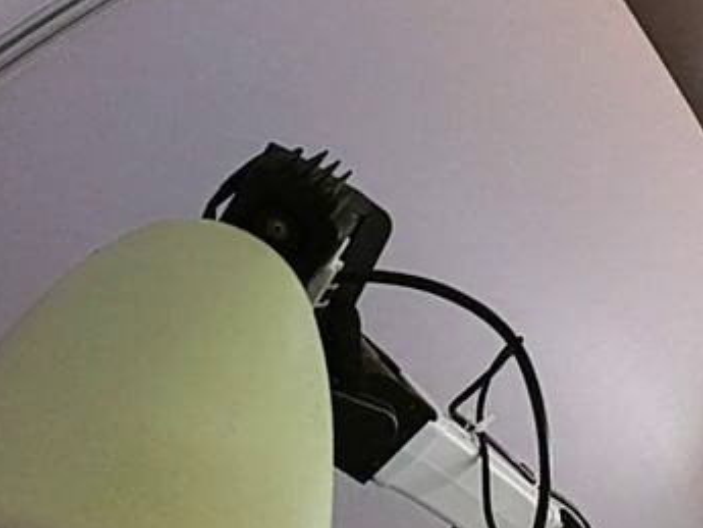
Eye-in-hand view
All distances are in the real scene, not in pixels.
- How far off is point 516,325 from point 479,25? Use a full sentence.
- A string stretched from point 479,25 to point 516,325 would measure 14.3 in.
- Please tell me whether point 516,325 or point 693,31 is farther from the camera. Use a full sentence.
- Out of point 516,325 and point 693,31, the one further from the camera is point 693,31.
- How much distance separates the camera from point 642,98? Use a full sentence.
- The estimated depth of point 642,98 from the camera is 32.0 in.
